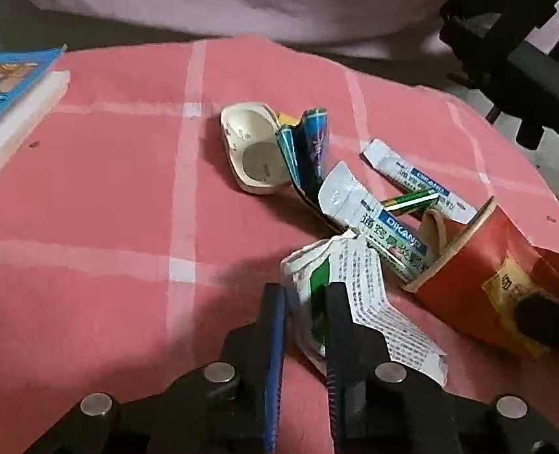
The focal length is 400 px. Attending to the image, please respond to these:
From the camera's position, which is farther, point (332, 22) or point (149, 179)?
point (332, 22)

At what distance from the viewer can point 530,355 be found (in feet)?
0.472

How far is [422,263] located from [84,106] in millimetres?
185

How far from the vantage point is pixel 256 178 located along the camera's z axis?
0.556 ft

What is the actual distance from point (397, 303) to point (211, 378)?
0.101 m

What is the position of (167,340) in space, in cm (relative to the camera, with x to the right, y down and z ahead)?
(-3.6, 3.6, 12.0)

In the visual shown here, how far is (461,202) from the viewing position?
226mm

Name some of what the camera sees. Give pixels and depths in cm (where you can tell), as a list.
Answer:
- black office chair (537, 30)
- cup (485, 276): 14.8 cm

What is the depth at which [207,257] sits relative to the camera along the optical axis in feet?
0.474

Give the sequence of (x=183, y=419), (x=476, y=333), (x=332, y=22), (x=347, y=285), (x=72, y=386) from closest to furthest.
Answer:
(x=183, y=419) < (x=72, y=386) < (x=347, y=285) < (x=476, y=333) < (x=332, y=22)

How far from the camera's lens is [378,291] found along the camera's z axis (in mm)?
138

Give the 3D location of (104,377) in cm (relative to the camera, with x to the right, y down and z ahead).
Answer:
(-5.3, 4.6, 10.6)

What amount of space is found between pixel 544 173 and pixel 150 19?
1.682 m

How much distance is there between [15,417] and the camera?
0.291 feet

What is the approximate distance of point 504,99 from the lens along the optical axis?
0.694 meters

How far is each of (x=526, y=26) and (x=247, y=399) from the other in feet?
2.363

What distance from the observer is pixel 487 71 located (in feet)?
2.010
